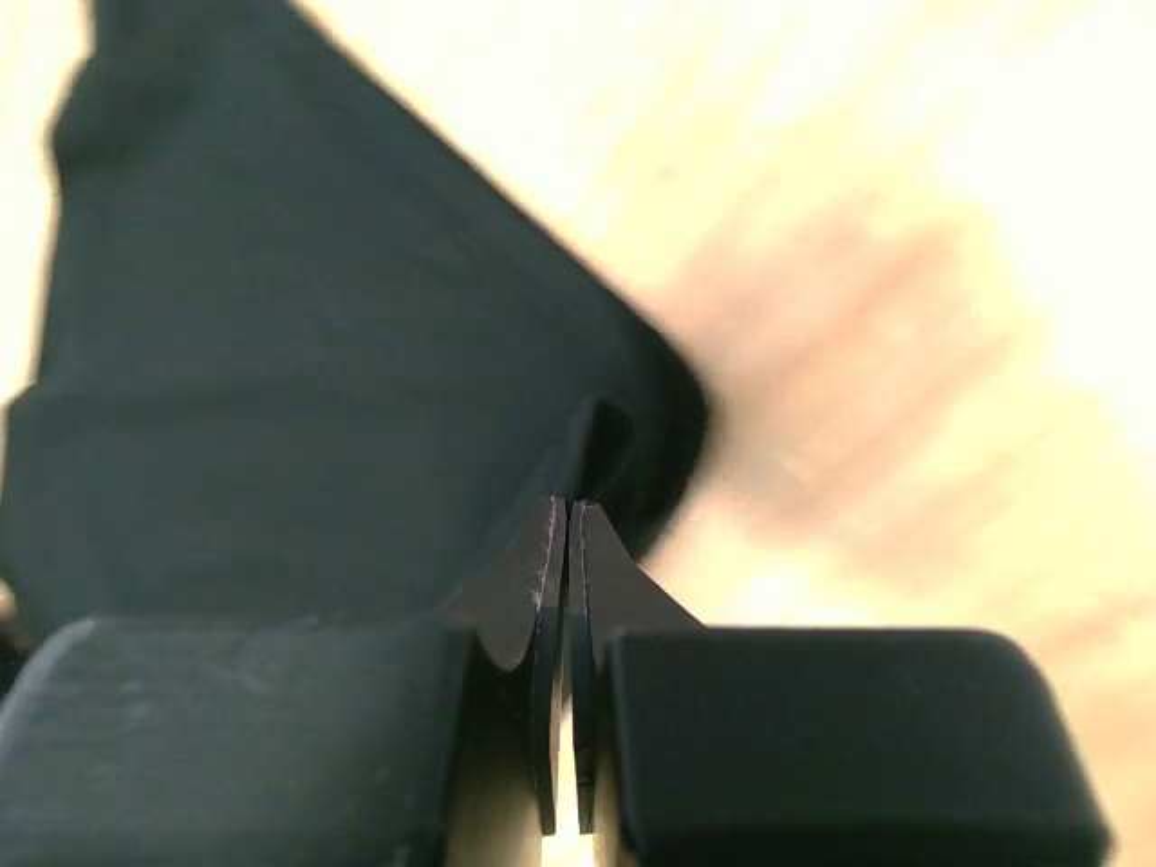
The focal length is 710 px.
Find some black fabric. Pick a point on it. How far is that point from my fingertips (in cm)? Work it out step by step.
Where the fingertips would meet: at (567, 518), depth ≈ 14.9 cm
Black fabric: at (322, 362), depth ≈ 27.0 cm
Ahead = object depth - fingertip depth = 27.0 - 14.9 = 12.1 cm
Right of the fingertips ≈ -9.6 cm
Down from the fingertips ≈ -4.5 cm
Distance = sqrt(ahead^2 + right^2 + down^2) = sqrt(12.1^2 + (-9.6)^2 + (-4.5)^2) = 16.1 cm
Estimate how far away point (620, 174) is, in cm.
20.6
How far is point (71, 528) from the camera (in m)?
0.39
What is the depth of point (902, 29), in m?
0.17
